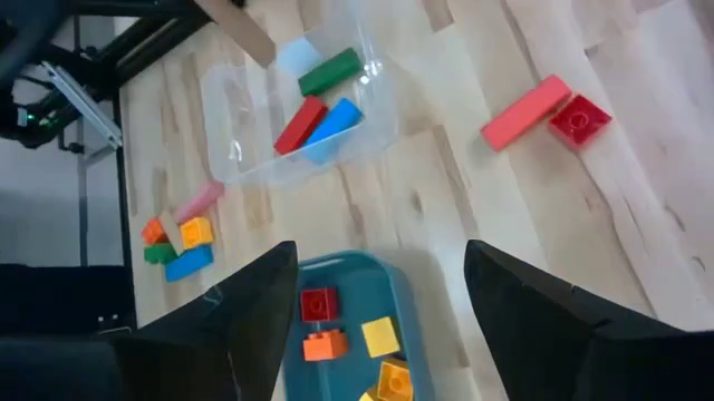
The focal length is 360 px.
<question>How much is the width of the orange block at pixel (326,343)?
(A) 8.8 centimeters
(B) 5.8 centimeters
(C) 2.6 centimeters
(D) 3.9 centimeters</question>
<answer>C</answer>
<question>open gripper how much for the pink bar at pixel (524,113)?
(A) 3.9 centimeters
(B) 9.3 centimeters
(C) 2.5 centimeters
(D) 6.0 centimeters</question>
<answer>C</answer>
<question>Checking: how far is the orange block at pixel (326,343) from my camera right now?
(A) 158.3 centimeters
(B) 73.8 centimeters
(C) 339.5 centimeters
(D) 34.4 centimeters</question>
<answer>D</answer>
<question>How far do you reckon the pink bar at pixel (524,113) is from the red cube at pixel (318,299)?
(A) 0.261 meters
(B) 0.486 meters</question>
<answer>A</answer>
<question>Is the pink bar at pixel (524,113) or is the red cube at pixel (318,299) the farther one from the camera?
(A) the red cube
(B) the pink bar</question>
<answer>A</answer>
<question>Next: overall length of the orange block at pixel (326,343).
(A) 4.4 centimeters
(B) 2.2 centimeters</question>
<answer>A</answer>
